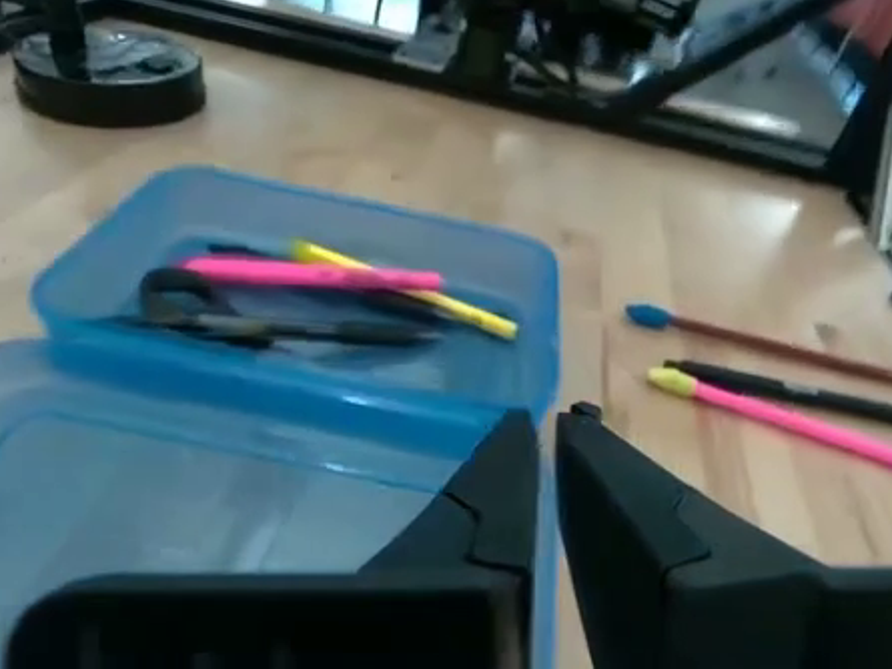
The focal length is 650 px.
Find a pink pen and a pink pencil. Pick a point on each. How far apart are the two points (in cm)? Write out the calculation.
Pink pen: at (255, 271), depth: about 32.7 cm
Pink pencil: at (668, 379), depth: about 33.1 cm
Gap across the image: about 21.6 cm
Depth gap = 33.1 - 32.7 = 0.4 cm
Total distance = sqrt(gap across the image^2 + depth gap^2) = sqrt(21.6^2 + 0.4^2) = 21.6 cm
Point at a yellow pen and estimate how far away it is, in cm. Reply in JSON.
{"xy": [307, 251], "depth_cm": 34.8}
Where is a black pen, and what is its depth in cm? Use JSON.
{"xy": [740, 381], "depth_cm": 34.2}
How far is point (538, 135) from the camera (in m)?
0.578
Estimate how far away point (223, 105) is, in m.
0.513
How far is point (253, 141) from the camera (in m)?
0.472
